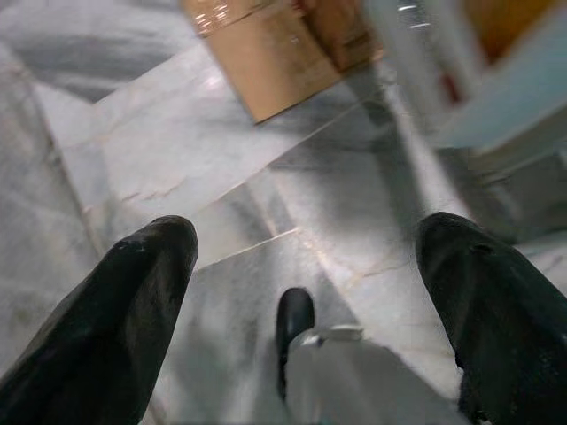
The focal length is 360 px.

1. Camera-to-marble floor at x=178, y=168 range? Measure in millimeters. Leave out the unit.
715
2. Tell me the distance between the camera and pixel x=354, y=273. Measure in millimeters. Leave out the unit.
661
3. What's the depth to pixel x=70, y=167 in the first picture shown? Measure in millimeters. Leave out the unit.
720
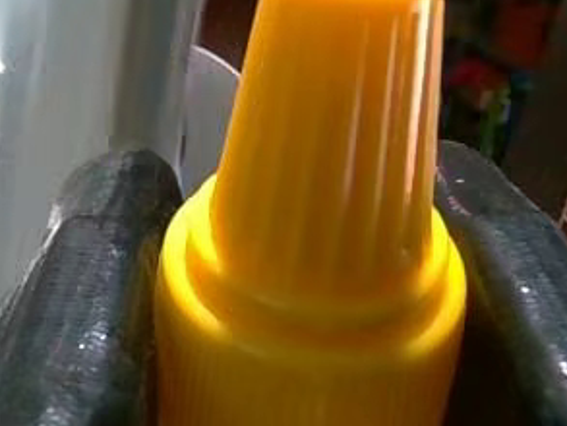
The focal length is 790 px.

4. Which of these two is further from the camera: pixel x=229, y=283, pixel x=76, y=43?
pixel x=76, y=43
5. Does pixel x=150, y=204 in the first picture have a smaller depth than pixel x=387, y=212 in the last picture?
no
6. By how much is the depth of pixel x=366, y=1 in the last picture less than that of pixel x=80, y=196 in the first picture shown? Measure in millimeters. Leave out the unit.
646
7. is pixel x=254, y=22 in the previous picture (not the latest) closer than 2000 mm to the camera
yes
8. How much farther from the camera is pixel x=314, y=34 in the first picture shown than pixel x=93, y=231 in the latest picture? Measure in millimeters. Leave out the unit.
692
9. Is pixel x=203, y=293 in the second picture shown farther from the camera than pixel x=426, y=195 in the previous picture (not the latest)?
no
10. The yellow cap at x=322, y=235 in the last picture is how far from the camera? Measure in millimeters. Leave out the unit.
64
